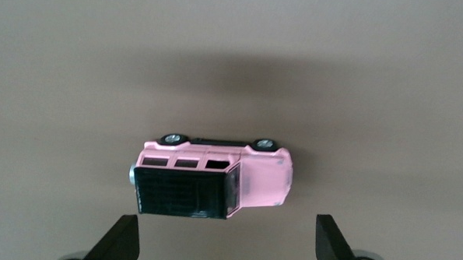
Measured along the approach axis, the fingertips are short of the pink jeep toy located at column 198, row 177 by 61 millimetres.
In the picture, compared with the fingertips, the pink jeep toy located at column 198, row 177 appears higher.
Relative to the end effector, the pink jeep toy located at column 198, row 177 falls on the left.
